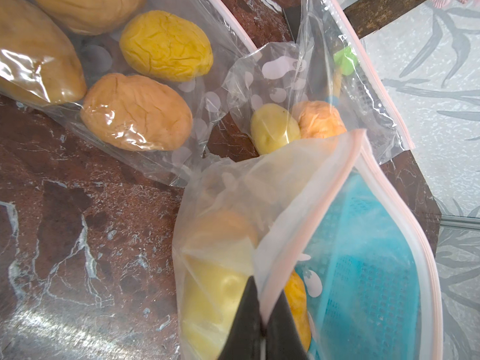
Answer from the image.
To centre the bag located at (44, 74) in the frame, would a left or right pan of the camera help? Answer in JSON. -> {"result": "left"}
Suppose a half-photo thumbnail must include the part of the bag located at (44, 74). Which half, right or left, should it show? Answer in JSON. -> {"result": "left"}
